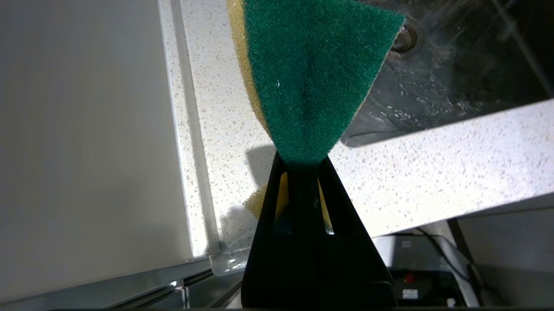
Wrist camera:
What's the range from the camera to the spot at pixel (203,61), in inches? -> Maybe 13.7 in.
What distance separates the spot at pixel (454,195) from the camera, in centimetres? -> About 29.0 cm.
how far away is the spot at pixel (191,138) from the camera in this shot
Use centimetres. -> Around 27.9 cm.
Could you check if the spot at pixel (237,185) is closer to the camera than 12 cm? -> No
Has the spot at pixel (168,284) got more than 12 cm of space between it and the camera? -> Yes
